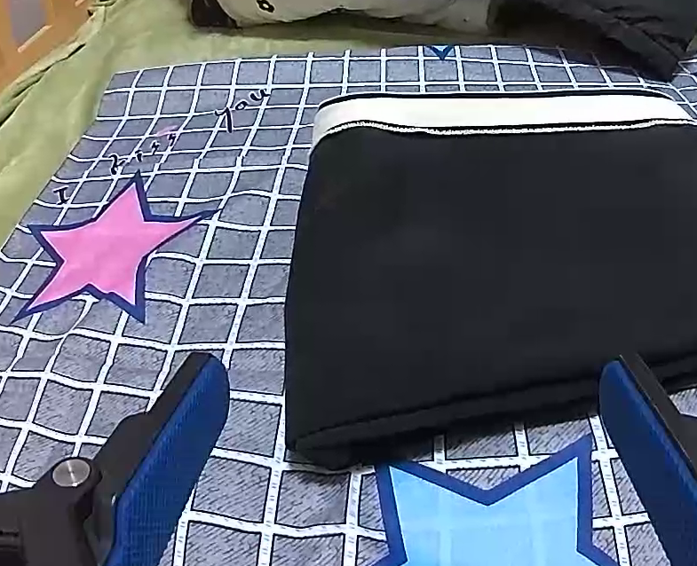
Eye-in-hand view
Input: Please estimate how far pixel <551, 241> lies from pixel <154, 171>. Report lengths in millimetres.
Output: 365
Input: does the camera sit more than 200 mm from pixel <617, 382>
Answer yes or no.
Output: no
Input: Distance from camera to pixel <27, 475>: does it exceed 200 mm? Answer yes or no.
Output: yes
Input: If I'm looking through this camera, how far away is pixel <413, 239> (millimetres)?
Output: 329
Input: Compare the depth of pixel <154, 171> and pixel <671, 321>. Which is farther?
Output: pixel <154, 171>
